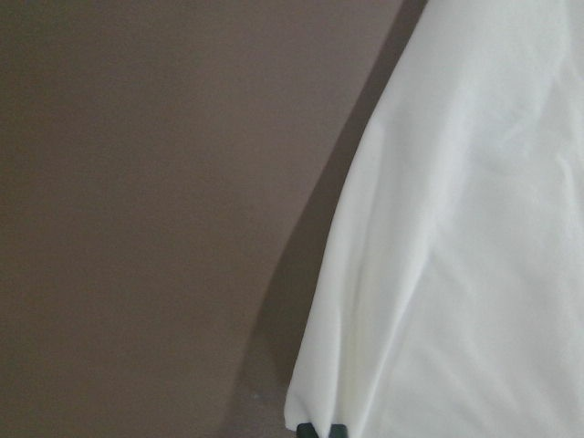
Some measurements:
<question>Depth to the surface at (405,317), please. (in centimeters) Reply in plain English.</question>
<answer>In camera coordinates, the surface at (405,317) has a depth of 18.2 centimeters.</answer>
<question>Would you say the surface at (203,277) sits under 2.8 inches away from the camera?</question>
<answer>No.</answer>
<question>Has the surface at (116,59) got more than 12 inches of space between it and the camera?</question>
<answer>No.</answer>
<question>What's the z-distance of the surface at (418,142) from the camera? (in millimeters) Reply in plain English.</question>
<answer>The camera sees the surface at (418,142) at a depth of 185 millimeters.</answer>
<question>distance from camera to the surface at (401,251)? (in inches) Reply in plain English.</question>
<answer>Looking through the camera, the surface at (401,251) is about 7.1 inches away.</answer>
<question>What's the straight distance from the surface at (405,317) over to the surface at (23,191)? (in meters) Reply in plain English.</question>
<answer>The distance separating the surface at (405,317) and the surface at (23,191) is roughly 0.165 meters.</answer>
